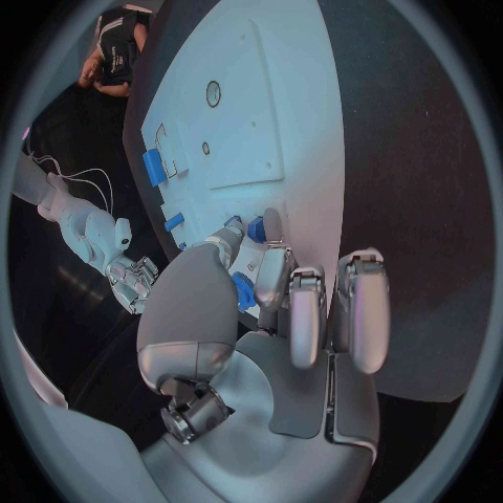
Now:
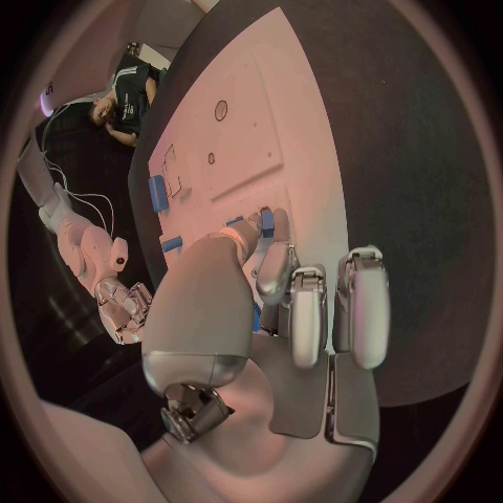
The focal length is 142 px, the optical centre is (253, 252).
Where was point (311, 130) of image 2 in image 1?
[320, 147]
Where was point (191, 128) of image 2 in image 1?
[181, 106]
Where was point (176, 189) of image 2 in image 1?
[172, 172]
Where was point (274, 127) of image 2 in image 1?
[276, 132]
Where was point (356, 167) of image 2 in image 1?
[363, 203]
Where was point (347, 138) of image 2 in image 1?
[360, 169]
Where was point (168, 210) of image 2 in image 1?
[167, 182]
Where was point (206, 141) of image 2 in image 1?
[200, 127]
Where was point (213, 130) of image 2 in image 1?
[206, 116]
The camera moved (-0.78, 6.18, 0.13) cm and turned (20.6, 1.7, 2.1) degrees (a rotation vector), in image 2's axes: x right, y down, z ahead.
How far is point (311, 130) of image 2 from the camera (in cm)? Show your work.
In image 1: (320, 147)
Lens distortion: too large to triangulate
Estimated depth ≈ 10.9 cm
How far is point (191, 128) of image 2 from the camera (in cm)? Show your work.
In image 1: (181, 106)
Lens distortion: too large to triangulate
Estimated depth ≈ 18.1 cm
